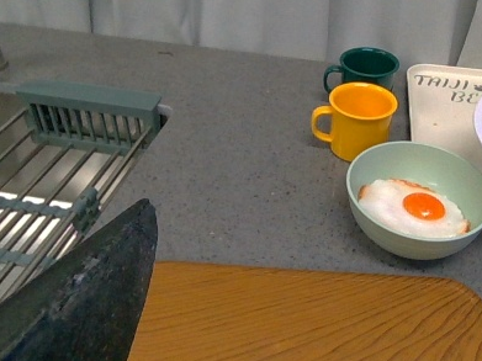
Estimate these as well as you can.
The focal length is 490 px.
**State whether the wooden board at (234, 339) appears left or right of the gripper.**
left

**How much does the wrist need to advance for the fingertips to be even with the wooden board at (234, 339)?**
approximately 6.1 in

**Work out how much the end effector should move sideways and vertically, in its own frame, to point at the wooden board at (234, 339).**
left: 2.6 in; down: 9.7 in

